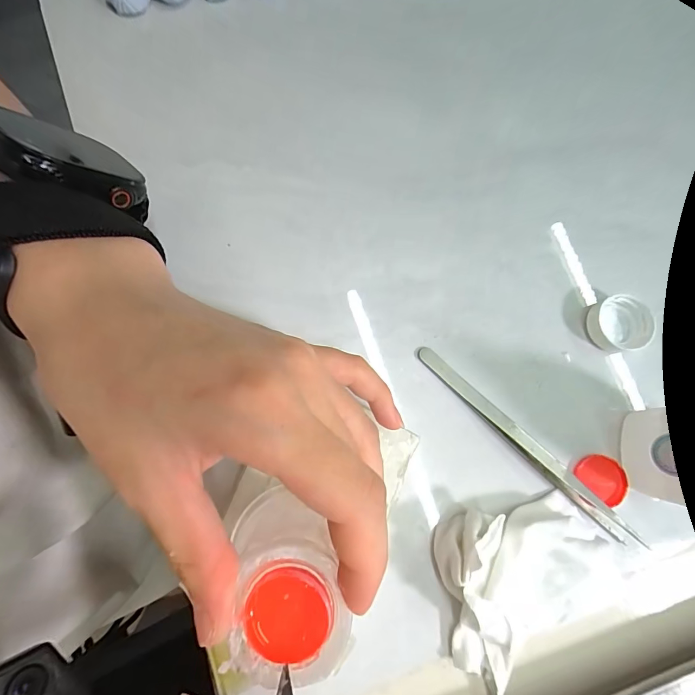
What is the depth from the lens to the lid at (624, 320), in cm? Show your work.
Edge pixels: (584, 324), (655, 324)
Physical size parallel to the image plane ≈ 3.8 cm
Apparent size = 655 - 584 = 71 px
Focal length ≈ 380 px
Depth = focal length × physical size / apparent size = 380 × 3.8 / 71 = 20.3 cm
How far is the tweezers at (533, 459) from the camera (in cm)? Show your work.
Edge pixels: (418, 349), (640, 546)
Physical size parallel to the image plane ≈ 14.9 cm
Apparent size = √((640 - 418)² + (546 - 349)²) = 297 px
Depth = focal length × physical size / apparent size = 380 × 14.9 / 297 = 19.1 cm
